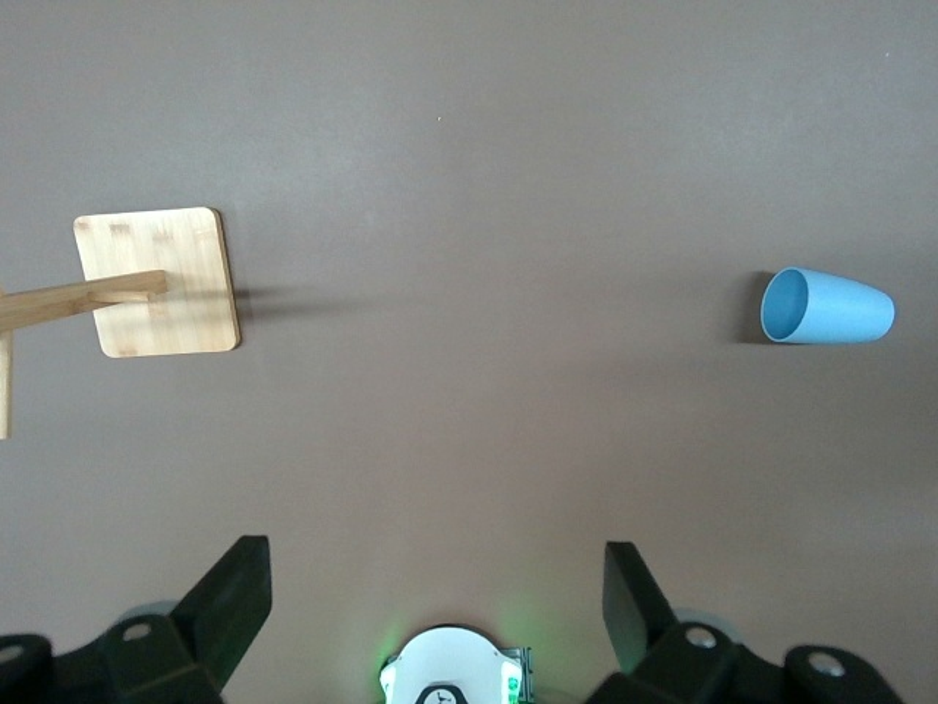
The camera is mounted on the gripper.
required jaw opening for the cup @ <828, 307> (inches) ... 3
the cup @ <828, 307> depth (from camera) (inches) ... 22
